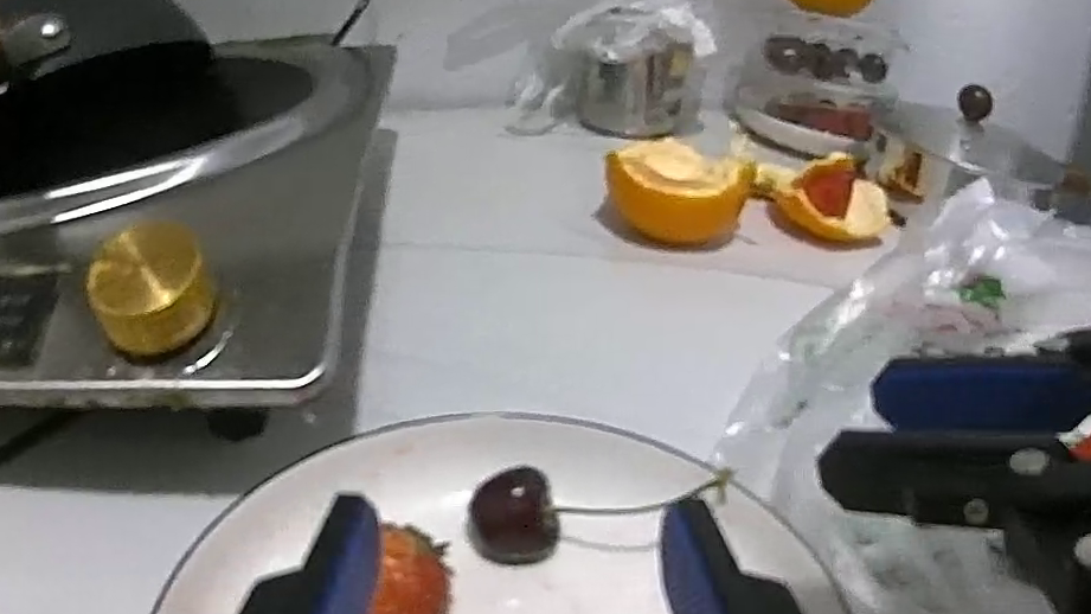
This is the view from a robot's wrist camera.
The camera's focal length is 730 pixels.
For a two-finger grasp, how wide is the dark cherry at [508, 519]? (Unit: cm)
approx. 2.6 cm
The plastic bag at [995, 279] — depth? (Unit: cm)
approx. 27.4 cm
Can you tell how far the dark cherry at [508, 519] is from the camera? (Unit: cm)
approx. 20.6 cm
